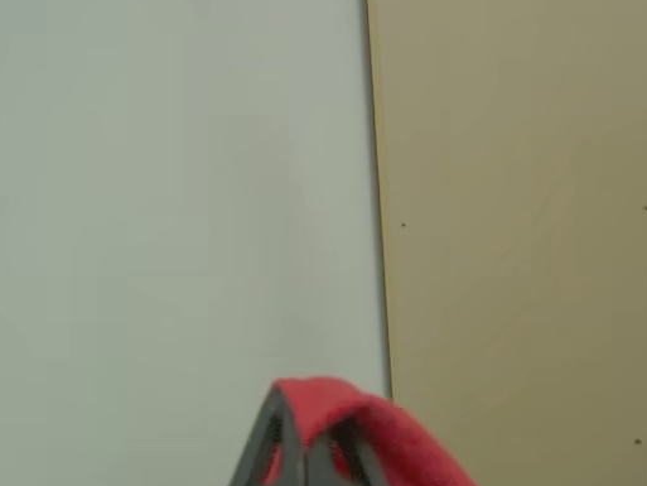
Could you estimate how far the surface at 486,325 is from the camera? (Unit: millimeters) Maybe 840 millimeters.
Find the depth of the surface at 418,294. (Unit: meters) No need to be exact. 0.87 meters from the camera.
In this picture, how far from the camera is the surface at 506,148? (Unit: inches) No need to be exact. The camera is 32 inches from the surface at 506,148.
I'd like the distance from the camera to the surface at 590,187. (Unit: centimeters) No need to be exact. It's roughly 78 centimeters from the lens.
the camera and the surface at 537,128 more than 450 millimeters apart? Yep
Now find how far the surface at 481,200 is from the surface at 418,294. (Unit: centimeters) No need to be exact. ~15 centimeters
